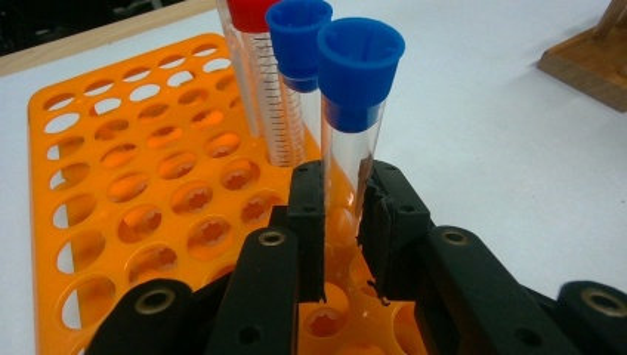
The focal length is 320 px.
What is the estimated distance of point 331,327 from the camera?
0.300 feet

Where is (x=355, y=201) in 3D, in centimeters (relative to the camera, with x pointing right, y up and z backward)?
(1.1, -0.6, -8.4)

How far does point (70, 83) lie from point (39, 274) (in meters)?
0.129

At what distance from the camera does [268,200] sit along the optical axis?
0.444ft

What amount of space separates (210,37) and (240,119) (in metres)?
0.091

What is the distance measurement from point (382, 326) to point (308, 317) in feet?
0.073

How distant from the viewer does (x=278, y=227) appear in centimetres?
7.6

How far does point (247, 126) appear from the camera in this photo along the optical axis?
0.528ft

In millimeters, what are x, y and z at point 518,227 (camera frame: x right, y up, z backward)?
(109, -26, -170)

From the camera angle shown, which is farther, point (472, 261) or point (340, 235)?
point (340, 235)

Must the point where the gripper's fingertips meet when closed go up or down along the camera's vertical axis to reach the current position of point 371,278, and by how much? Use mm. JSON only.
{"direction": "down", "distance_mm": 22}

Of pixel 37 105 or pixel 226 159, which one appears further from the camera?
pixel 37 105

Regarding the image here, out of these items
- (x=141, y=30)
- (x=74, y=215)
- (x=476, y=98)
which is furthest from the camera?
(x=141, y=30)

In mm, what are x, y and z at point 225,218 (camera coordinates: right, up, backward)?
(-35, -16, -129)

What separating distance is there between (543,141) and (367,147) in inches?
7.66

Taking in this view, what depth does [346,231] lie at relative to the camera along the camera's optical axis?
3.65 inches

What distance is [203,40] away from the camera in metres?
0.218

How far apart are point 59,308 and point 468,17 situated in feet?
1.210

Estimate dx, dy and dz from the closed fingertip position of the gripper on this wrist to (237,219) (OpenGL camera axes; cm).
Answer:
(-4.0, -0.9, -1.5)

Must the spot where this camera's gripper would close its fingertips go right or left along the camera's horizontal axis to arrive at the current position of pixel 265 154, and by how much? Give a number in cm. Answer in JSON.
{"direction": "left", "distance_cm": 3.2}

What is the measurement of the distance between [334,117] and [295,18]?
25mm

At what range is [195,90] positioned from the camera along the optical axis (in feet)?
0.607

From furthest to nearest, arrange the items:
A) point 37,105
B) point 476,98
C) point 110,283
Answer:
point 476,98
point 37,105
point 110,283

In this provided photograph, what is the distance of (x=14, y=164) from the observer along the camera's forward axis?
0.735 feet

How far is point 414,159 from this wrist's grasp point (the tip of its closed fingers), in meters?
0.107

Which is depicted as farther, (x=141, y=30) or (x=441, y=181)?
(x=141, y=30)

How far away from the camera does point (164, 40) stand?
31.8 cm
